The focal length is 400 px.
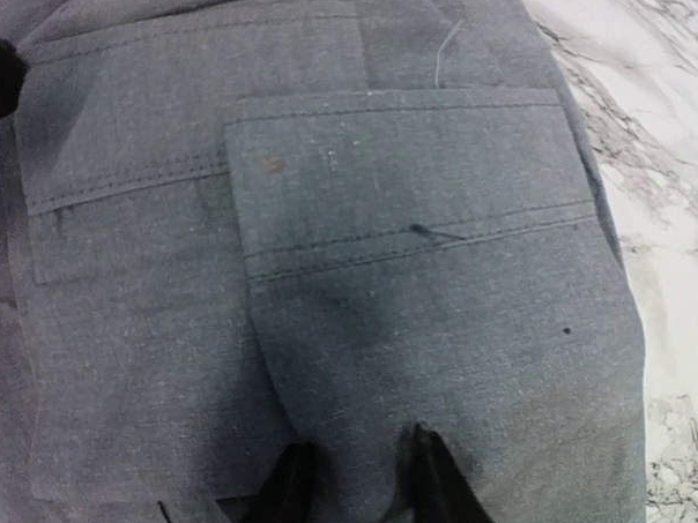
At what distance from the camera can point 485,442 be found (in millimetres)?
92

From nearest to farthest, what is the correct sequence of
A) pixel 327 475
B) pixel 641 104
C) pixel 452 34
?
pixel 327 475 → pixel 452 34 → pixel 641 104

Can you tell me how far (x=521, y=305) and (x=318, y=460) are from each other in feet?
0.219

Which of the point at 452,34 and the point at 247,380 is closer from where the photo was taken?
the point at 247,380

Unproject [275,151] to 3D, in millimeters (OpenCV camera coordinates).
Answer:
(-20, -29, 102)

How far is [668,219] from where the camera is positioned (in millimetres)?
139

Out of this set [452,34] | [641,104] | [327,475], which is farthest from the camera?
[641,104]

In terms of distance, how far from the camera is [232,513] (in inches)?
3.78

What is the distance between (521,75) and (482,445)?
0.406 feet

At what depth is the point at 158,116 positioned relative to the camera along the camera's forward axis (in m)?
0.098

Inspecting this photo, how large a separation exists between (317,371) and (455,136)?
0.256 ft

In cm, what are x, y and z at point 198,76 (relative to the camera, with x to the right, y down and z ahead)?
(-4.3, -5.3, 10.0)

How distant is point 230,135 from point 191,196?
0.065 ft

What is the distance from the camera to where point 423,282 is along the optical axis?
0.101 meters

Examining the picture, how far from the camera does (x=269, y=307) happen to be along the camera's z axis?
0.098m

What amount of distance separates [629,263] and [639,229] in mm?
17

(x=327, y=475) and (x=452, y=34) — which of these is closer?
(x=327, y=475)

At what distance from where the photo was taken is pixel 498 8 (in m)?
0.132

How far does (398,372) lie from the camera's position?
0.094 m

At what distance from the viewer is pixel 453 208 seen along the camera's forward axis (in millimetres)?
107

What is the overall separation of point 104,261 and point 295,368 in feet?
0.197

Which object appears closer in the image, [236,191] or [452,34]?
[236,191]

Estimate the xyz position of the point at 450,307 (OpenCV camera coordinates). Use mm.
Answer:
(26, 12, 100)
